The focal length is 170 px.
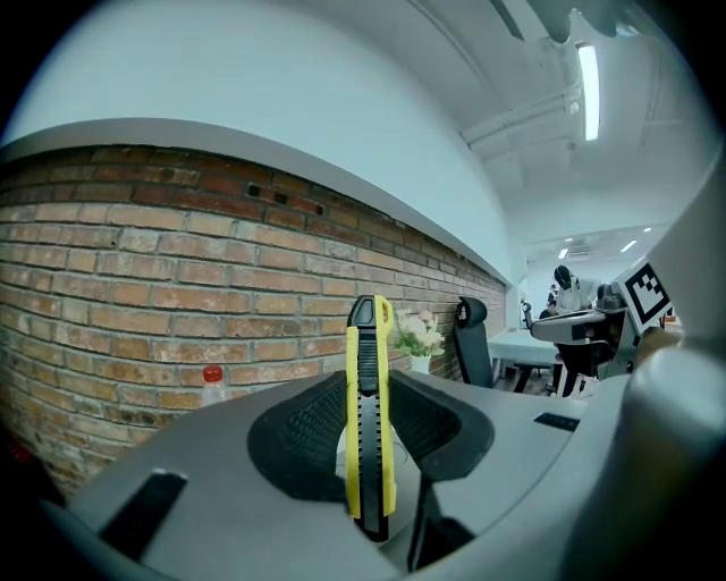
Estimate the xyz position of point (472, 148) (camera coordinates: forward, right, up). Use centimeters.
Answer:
(131.5, 115.5, 150.7)

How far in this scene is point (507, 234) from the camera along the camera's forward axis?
203.4 cm

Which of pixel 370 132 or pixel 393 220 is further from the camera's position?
pixel 393 220

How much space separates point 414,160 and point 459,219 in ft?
1.303

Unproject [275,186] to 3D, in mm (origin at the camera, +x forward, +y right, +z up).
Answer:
(390, -237, 279)

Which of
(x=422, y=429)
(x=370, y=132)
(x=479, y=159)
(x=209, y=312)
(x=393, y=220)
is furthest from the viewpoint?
(x=479, y=159)

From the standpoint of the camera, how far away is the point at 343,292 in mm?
506

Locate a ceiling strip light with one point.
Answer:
[589,74]

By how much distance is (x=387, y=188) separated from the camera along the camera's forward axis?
0.457 m

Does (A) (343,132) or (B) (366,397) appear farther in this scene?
(A) (343,132)

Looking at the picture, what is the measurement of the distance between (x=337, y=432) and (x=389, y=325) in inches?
3.16

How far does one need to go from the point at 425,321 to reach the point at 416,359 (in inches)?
4.42

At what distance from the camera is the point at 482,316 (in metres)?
0.894

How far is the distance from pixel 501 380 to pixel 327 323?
260.8 cm

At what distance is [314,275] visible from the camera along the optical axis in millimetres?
454

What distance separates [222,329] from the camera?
310mm

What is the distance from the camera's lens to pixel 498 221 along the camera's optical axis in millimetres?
1577

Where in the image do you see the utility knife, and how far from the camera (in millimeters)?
[369, 431], 90 millimeters

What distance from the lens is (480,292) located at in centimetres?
127.8
